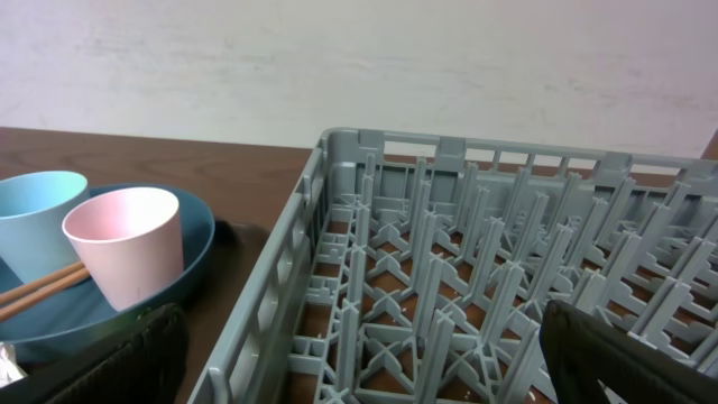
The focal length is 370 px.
Depth estimate for the spot at <67, 249>, please. Answer in millimetres. Answer: It's 289 mm away.
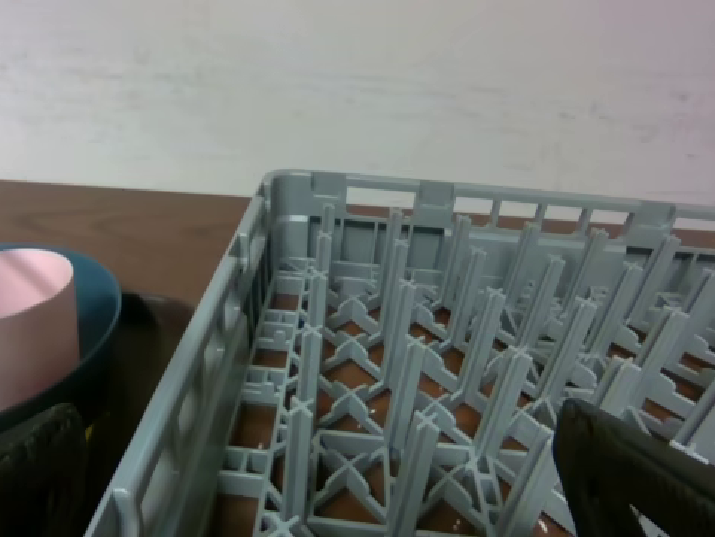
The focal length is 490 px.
Depth estimate for the spot at <562, 205>, please. Answer in millimetres. Answer: It's 417 mm away.
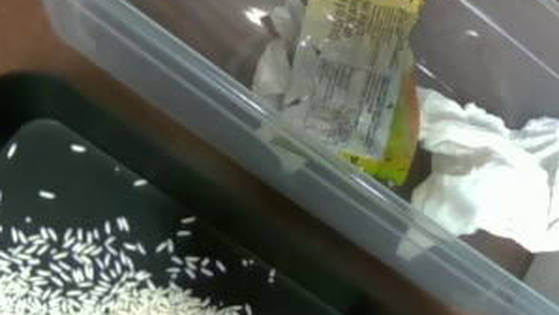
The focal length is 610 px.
Depth estimate for the spot at <257, 244>, please. Answer in millimetres. Answer: It's 313 mm away.
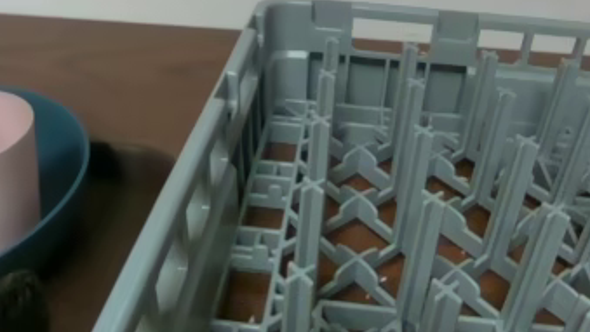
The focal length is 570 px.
Depth estimate for the spot at <58, 82>, please. Answer in millimetres. Answer: It's 493 mm away.
